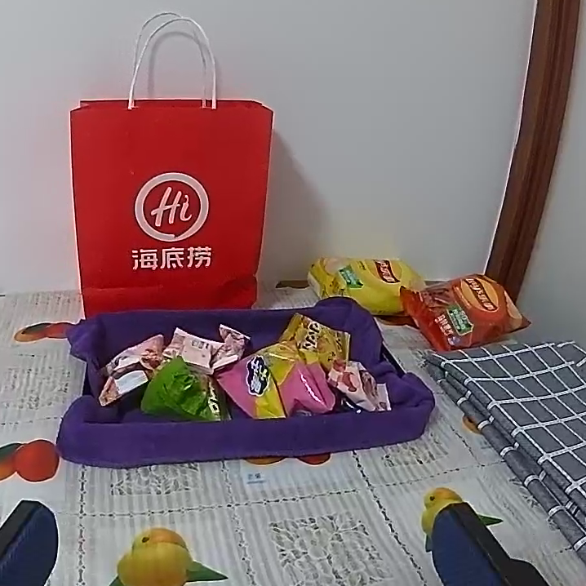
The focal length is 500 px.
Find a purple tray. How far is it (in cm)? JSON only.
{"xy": [96, 434], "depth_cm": 40.9}
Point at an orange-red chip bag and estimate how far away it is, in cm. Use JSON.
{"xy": [463, 312], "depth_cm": 63.0}
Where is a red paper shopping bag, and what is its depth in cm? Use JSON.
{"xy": [169, 179], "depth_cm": 53.5}
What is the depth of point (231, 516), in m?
0.387
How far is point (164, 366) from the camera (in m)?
0.453
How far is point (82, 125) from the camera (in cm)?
47.7
